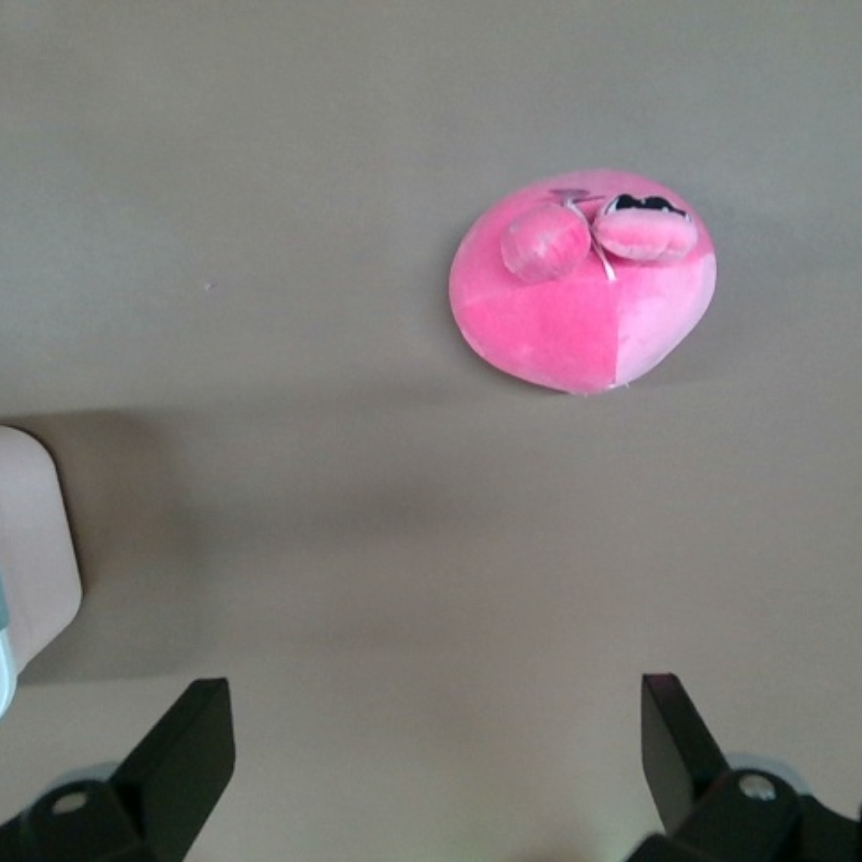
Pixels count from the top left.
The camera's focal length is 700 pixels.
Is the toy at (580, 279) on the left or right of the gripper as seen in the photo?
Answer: right
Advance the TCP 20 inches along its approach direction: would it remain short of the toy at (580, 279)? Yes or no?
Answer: no
